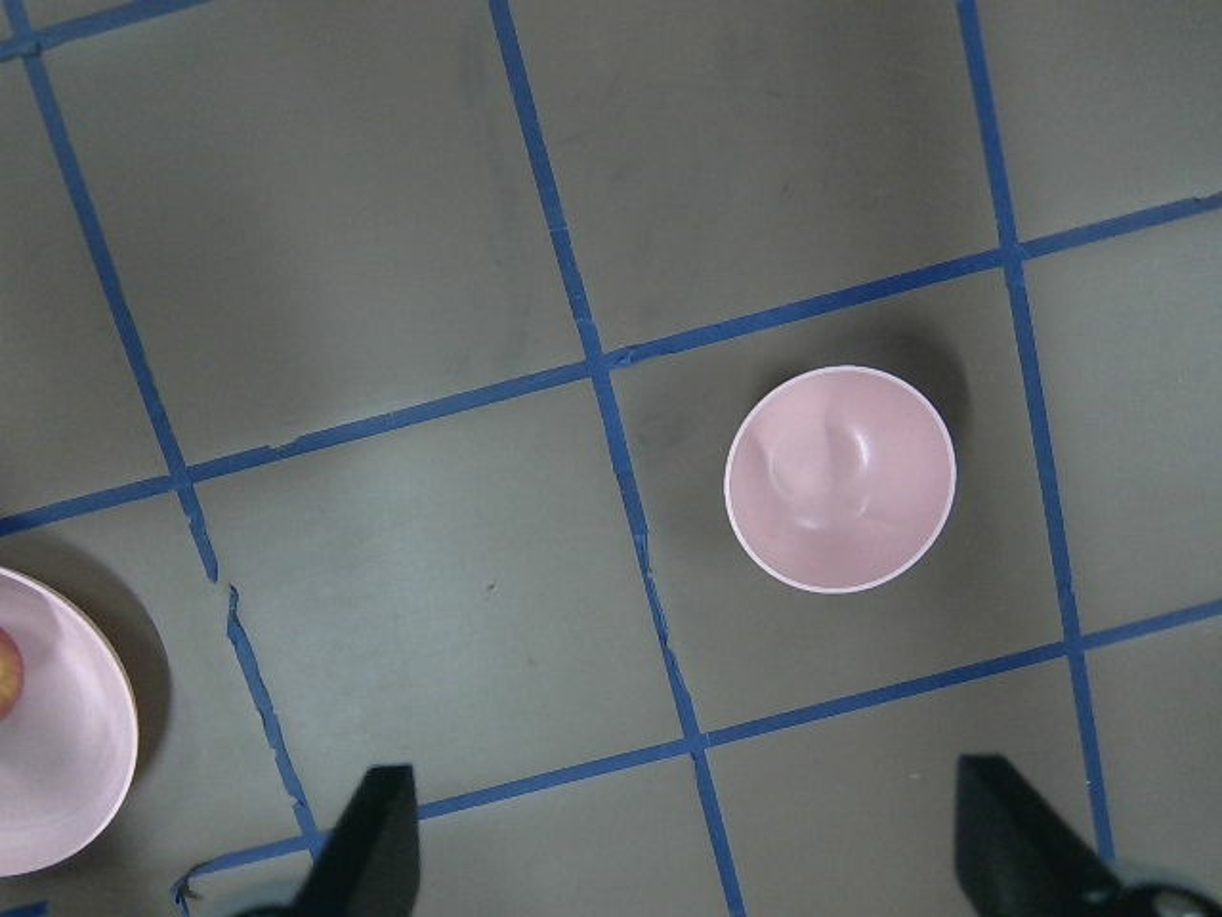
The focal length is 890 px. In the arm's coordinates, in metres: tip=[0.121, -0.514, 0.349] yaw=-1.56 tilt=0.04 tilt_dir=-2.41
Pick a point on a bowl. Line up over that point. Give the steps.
Bowl: at (842, 459)
Going straight down, the gripper lands at: (624, 480)
Error right in the image ≈ 0.125 m
Error up in the image ≈ 0.009 m
Image right, in the arm's axes = (cos(yaw), sin(yaw)) = (cos(-1.56), sin(-1.56)) = (0.011, -1.000)
Image up, in the arm's axes = (-sin(yaw), cos(yaw)) = (1.000, 0.011)
Move = error right × image right + error up × image up = 0.125 × (0.011, -1.000) + 0.009 × (1.000, 0.011) = (0.010, -0.125) m
Target = tip + move = (0.121, -0.514) + (0.010, -0.125) = (0.131, -0.639) m
Length of the move = √(0.010² + (-0.125)²) = 0.125 m
Lined up to begin with (within 0.02 m)? 0.125 ≥ 0.02, so no
